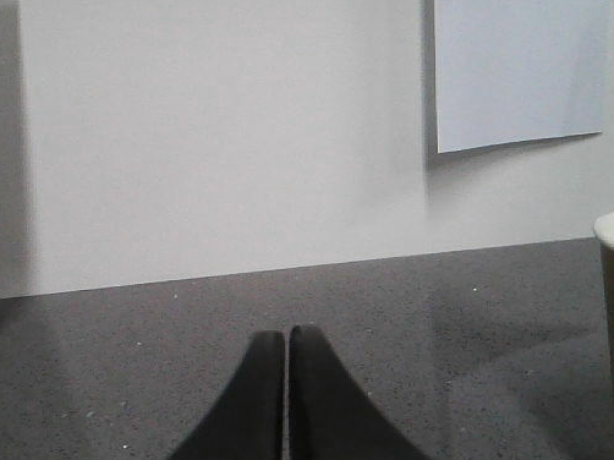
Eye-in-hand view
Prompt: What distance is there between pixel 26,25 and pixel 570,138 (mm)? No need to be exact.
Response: approximately 566 mm

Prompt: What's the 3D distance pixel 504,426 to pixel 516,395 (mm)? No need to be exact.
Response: approximately 35 mm

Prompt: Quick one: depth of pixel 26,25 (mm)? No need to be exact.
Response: approximately 588 mm

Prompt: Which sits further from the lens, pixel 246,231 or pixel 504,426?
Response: pixel 246,231

